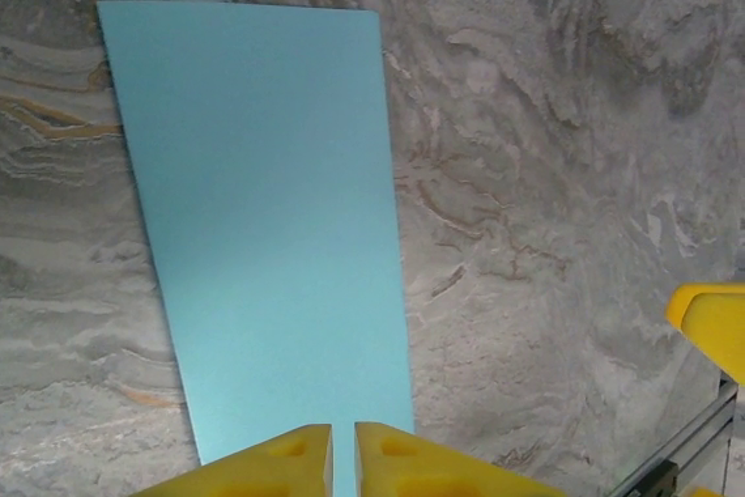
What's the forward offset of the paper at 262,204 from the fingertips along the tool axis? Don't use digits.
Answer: Nine centimetres.
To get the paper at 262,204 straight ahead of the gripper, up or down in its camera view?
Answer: Up.
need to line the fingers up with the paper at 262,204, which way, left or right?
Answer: Left.
